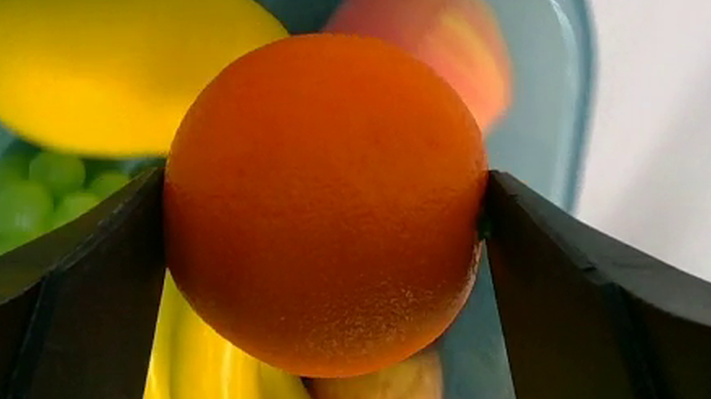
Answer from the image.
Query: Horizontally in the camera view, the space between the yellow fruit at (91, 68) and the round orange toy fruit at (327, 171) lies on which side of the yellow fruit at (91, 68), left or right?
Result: Right
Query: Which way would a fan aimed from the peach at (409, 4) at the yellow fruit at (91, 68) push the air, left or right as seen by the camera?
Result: Left
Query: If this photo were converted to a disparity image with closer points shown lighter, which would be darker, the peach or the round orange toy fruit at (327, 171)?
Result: The peach
